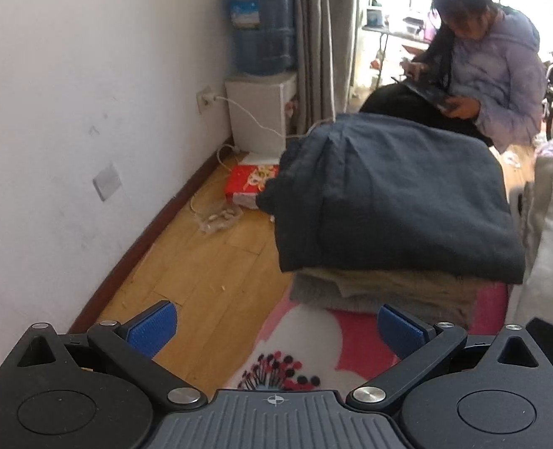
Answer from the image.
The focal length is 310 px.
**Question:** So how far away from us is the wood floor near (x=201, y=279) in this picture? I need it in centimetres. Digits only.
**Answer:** 92.9

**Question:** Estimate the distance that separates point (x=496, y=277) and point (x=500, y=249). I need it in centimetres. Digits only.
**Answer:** 2.5

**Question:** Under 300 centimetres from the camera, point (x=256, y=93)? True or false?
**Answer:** True

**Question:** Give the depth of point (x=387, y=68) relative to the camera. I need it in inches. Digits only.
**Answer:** 69.1

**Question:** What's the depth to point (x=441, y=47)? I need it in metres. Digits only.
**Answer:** 0.793

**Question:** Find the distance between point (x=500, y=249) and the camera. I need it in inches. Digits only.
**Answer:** 8.8

